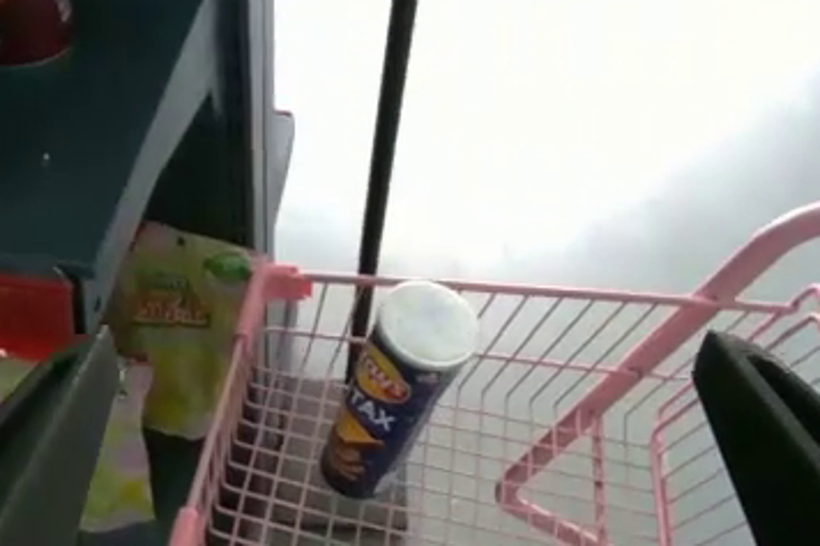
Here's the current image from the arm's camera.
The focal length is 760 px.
I'm curious how wide the blue can seen at column 422, row 337 is. [centimetres] No need to be exact. Tell me briefly.
About 6 cm, judging by the image.
How far off is the blue can seen at column 422, row 337 from whoever took this picture? [centimetres] No need to be exact. Tell me briefly.
Roughly 48 cm.
